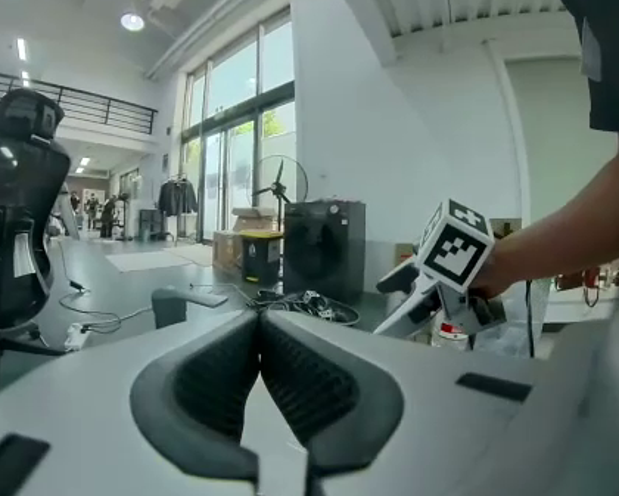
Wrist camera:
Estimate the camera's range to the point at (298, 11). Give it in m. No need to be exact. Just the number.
2.41

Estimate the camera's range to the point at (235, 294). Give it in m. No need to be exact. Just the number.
2.13

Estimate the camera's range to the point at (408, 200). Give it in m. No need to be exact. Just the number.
2.29

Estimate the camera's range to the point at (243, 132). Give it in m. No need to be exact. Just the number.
3.79

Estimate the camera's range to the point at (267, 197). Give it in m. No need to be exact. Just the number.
3.65

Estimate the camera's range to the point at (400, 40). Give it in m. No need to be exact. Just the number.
1.92

